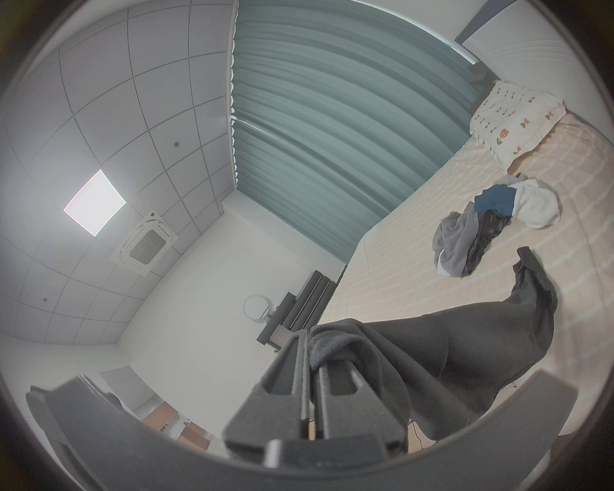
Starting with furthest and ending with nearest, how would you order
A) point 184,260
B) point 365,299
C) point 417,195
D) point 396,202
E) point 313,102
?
point 184,260, point 396,202, point 313,102, point 417,195, point 365,299

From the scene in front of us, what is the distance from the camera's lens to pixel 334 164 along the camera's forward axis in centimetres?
182.1

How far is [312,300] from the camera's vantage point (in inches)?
116.84

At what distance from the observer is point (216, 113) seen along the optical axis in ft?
5.57

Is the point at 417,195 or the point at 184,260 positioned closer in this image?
the point at 417,195

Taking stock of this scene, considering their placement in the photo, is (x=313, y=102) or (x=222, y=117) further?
(x=222, y=117)

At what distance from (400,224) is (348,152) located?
3.268ft

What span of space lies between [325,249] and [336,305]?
2.03 meters

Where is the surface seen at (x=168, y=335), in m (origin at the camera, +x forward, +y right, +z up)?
(2.341, -2.642, -1.698)

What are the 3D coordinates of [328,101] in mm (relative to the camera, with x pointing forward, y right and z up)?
(1281, 211, 1404)

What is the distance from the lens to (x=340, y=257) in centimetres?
325.1

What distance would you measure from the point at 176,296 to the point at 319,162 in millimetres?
3430

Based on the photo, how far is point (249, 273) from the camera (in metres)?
3.13

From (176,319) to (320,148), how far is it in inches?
147.00

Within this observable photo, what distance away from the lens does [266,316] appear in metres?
2.92

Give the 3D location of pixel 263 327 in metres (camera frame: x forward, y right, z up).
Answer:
(2.847, -0.803, -1.521)

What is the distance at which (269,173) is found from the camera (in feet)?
8.26

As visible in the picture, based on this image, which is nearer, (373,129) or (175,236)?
(373,129)

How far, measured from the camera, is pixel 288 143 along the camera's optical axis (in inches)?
74.53

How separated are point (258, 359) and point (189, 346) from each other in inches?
52.49

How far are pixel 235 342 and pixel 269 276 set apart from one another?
1405 millimetres

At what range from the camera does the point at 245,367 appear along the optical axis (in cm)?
249.9

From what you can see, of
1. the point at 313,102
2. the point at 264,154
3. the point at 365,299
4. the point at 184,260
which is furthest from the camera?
the point at 184,260
